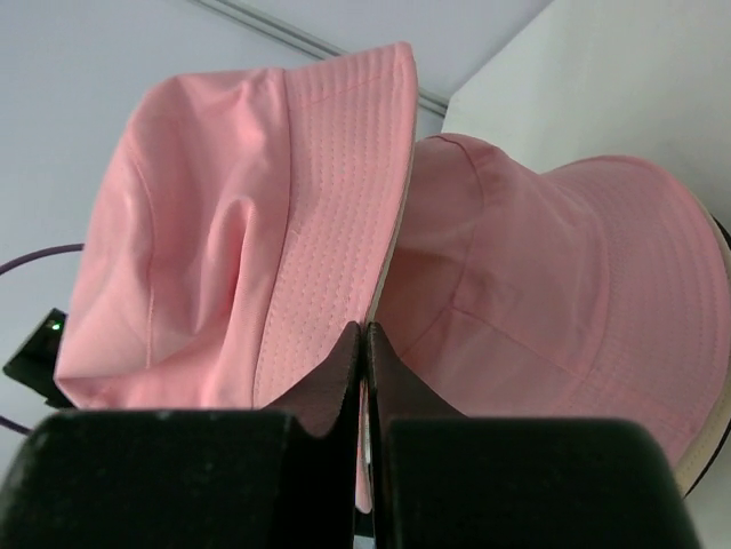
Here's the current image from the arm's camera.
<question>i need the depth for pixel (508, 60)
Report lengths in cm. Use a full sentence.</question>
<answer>In camera coordinates, pixel (508, 60) has a depth of 74.5 centimetres.</answer>
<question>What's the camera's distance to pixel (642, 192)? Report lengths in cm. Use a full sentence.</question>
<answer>The distance from the camera to pixel (642, 192) is 26.1 centimetres.</answer>
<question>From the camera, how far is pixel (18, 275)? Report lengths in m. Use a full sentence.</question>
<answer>Relative to the camera, pixel (18, 275) sits at a depth of 0.768 metres.</answer>
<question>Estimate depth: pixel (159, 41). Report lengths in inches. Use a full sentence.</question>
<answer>Pixel (159, 41) is at a depth of 33.7 inches.</answer>
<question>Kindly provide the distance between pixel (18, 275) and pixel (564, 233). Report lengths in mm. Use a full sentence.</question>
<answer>Taking depth into account, pixel (18, 275) and pixel (564, 233) are 873 millimetres apart.</answer>
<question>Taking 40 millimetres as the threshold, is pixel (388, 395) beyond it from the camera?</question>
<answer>yes</answer>
